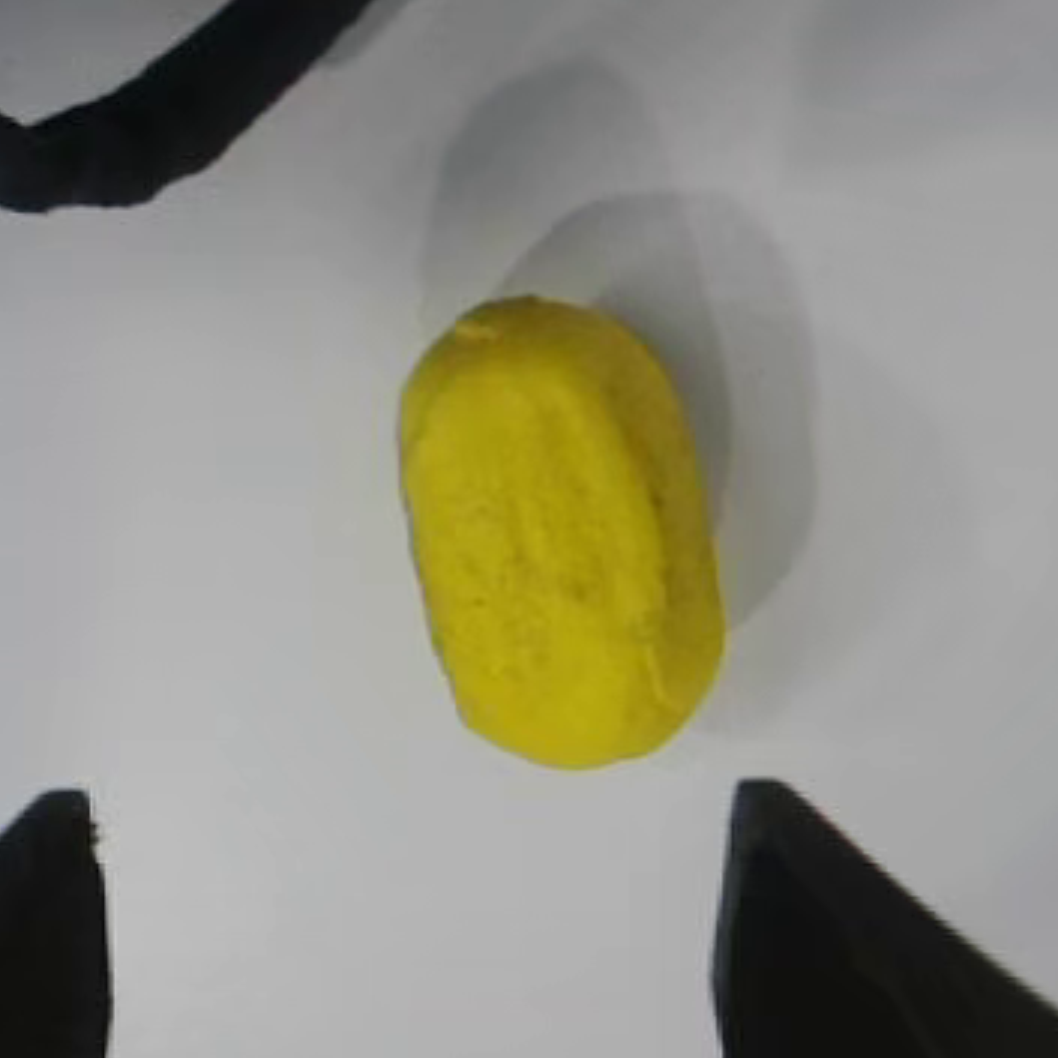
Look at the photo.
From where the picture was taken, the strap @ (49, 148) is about 0.183 meters away.
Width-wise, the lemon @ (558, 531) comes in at 0.041 meters.
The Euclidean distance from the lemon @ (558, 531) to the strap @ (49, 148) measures 0.080 meters.
